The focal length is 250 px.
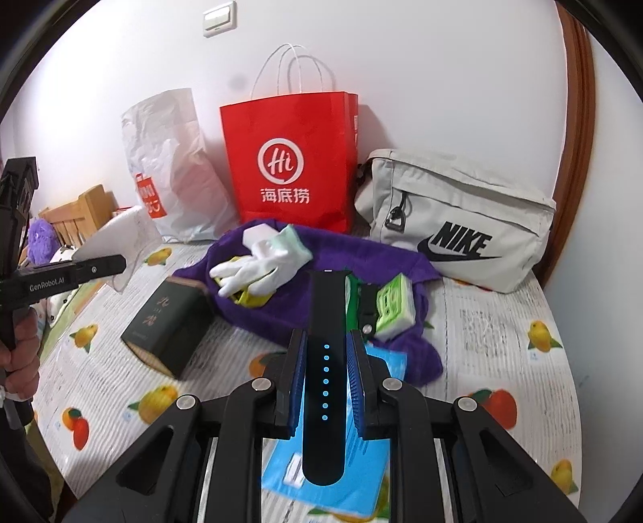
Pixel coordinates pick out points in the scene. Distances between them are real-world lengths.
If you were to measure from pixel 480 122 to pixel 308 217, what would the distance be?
0.404 m

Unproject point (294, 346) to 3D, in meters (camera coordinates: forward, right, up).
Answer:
(0.101, -0.014, -0.031)

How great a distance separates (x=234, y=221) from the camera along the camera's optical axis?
0.505 m

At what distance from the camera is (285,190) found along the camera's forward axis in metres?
0.425

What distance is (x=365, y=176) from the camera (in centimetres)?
43.0

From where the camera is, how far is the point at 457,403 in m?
0.064

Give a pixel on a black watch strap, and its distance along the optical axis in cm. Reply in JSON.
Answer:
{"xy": [326, 322], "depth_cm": 13.0}

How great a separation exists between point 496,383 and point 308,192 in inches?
16.19

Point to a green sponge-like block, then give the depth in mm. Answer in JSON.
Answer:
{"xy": [392, 306], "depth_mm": 282}

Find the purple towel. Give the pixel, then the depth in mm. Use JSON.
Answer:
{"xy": [362, 258], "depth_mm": 413}

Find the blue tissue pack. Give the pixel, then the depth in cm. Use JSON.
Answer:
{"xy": [354, 463], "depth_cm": 14.2}

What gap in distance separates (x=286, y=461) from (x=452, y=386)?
19.8cm

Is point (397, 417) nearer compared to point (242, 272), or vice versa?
point (397, 417)

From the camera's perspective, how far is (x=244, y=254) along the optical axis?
0.424 metres

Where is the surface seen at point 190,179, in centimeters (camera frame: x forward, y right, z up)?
(39.6, -25.9, 17.9)

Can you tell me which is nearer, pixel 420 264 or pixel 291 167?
pixel 420 264

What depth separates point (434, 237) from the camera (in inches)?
13.71

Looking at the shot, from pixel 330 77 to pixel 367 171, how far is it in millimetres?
215

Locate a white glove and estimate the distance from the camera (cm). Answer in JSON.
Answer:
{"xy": [257, 266], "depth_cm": 31.8}

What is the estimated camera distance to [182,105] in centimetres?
31.5

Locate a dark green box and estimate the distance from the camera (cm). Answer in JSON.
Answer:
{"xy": [169, 326], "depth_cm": 24.0}

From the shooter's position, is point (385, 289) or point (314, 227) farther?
point (314, 227)

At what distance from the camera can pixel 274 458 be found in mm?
146
